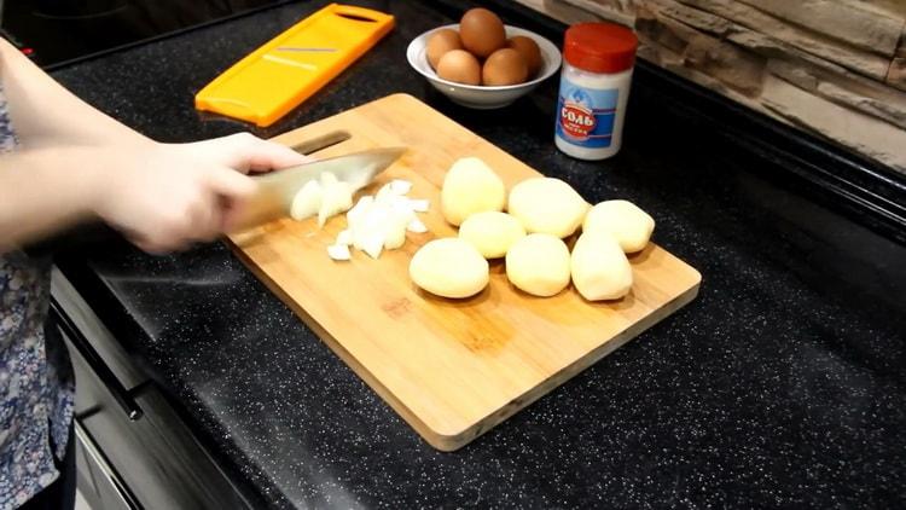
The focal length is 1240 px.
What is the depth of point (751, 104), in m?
1.300
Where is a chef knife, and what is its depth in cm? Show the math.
Location: (301, 174)
Endpoints: (237, 212), (405, 148)
Size in pixels = √((405 − 237)² + (212 − 148)²) = 180 px
Physical size ≈ 17.0 cm
Distance = focal length × physical size ÷ size in pixels = 1240 × 17.0 ÷ 180 = 117.1 cm
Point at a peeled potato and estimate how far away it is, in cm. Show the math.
Location: (449, 268)
Endpoints: (410, 262), (488, 274)
Size in pixels = √((488 − 410)² + (274 − 262)²) = 79 px
Physical size ≈ 7.0 cm
Distance = focal length × physical size ÷ size in pixels = 1240 × 7.0 ÷ 79 = 109.9 cm
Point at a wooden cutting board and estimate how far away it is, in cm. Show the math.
Location: (430, 330)
Endpoints: (242, 232), (597, 359)
Size in pixels = √((597 − 242)² + (359 − 232)²) = 377 px
Physical size ≈ 33.3 cm
Distance = focal length × physical size ÷ size in pixels = 1240 × 33.3 ÷ 377 = 109.5 cm
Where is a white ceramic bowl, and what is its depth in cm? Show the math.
Location: (482, 91)
Endpoints: (412, 68), (556, 71)
Size in pixels = √((556 − 412)² + (71 − 68)²) = 144 px
Physical size ≈ 15.6 cm
Distance = focal length × physical size ÷ size in pixels = 1240 × 15.6 ÷ 144 = 134.3 cm
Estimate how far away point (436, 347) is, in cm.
106.6
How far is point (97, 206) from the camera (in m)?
1.006
